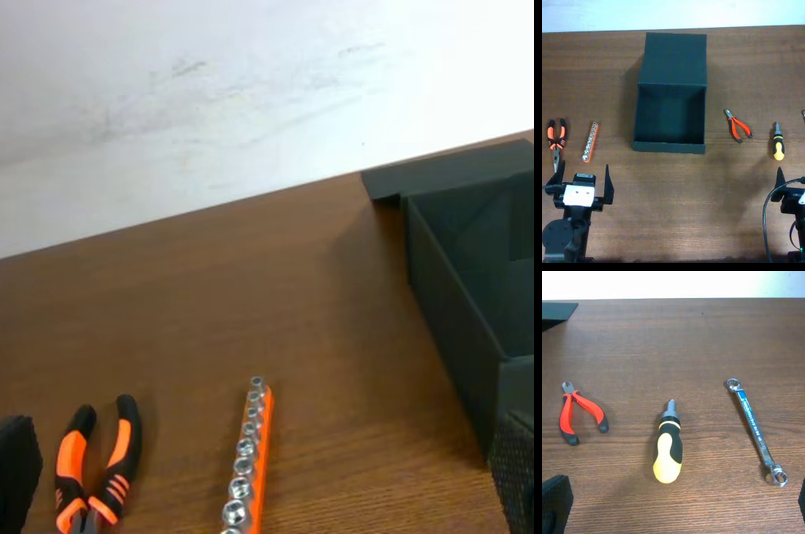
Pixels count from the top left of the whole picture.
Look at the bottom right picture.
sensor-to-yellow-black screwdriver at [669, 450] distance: 23.3 cm
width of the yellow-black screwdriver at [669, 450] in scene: 2.5 cm
